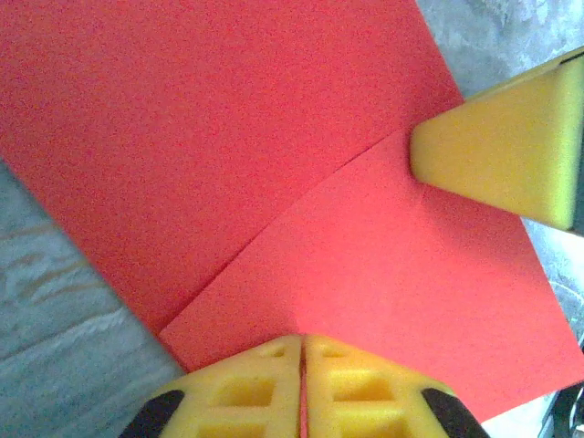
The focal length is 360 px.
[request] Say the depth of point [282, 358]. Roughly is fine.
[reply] The camera is separated from point [282, 358] by 0.08 m.
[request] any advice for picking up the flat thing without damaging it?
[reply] grip an edge gently, don't crease it
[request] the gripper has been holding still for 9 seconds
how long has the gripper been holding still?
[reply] 9 seconds
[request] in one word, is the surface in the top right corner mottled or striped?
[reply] mottled
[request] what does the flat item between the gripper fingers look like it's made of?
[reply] paper or thin card
